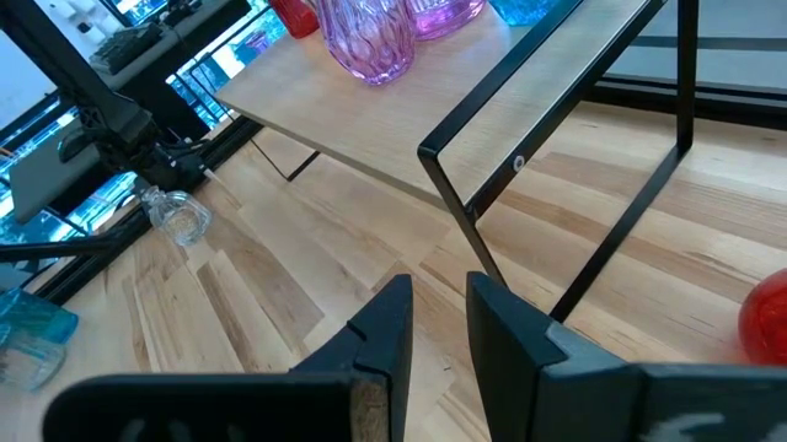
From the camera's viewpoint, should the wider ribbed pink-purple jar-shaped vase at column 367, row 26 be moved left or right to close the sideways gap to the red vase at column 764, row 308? Right.
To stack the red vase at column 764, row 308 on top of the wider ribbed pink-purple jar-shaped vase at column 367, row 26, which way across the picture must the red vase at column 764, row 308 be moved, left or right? Left.
